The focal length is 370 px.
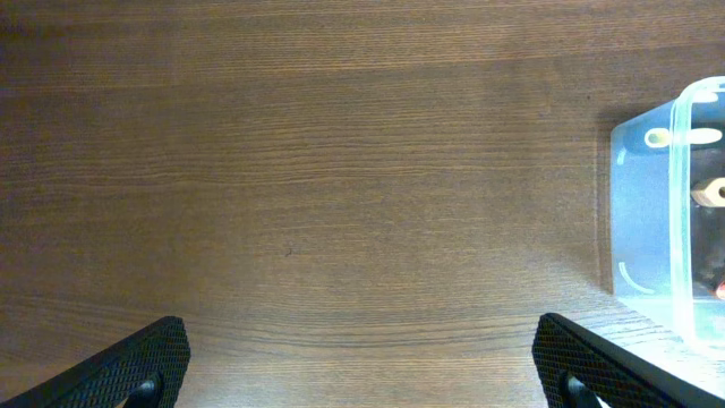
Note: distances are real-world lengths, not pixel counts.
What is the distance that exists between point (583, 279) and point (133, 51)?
0.49m

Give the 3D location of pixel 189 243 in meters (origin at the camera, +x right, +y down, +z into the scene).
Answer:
(-0.173, 0.038, 0.364)

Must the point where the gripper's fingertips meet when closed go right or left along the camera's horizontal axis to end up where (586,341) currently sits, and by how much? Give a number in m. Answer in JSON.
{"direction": "right", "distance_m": 0.047}

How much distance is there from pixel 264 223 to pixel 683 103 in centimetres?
34.0

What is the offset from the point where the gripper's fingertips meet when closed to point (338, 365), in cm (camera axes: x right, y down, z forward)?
(-2.4, 12.1, 25.9)

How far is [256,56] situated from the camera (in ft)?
1.18

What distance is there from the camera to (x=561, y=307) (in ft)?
1.12

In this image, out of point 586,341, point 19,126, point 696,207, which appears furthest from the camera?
point 19,126

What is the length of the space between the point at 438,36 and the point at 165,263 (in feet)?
1.14

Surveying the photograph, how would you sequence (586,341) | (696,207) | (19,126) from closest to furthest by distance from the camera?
(586,341)
(696,207)
(19,126)

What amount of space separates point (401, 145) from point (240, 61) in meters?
0.18

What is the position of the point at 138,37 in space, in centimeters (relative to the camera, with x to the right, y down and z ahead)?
(-22.7, -16.9, 36.8)

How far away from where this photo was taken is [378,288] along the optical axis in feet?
1.16

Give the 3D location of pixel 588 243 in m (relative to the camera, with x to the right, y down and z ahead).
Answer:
(0.209, 0.036, 0.340)

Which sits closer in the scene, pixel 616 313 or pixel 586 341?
pixel 586 341

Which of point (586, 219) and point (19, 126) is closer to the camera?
point (586, 219)

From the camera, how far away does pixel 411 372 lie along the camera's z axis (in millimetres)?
350

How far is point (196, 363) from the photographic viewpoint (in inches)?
14.30

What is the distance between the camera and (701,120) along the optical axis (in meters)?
0.31

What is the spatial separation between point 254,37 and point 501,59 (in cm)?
23.9

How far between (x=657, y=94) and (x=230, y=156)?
407mm

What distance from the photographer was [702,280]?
1.093ft

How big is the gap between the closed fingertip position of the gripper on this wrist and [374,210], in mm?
259

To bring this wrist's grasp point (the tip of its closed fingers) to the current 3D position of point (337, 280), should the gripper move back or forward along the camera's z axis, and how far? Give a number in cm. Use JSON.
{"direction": "forward", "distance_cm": 25.9}

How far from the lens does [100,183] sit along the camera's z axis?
1.213ft

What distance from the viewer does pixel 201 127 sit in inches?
14.30

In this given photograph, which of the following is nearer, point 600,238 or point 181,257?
point 600,238
